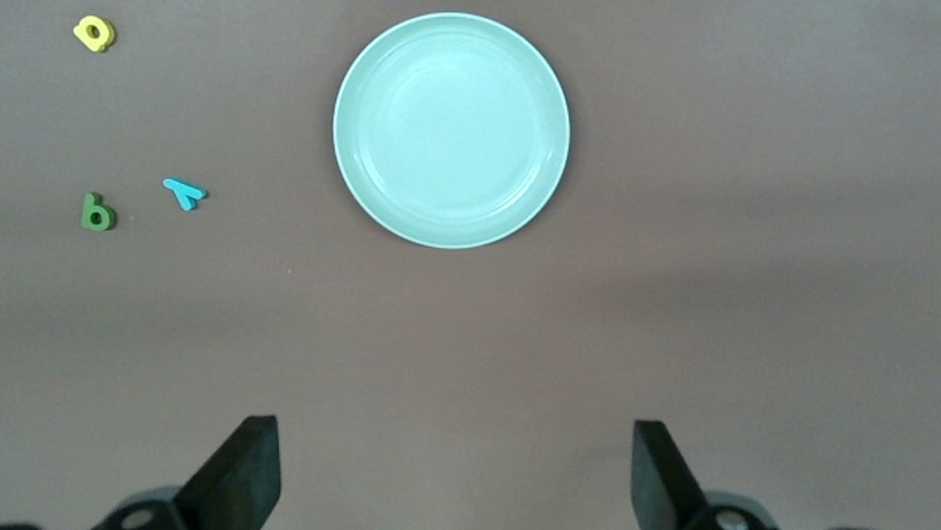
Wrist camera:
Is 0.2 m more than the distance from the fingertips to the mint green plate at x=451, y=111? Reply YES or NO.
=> NO
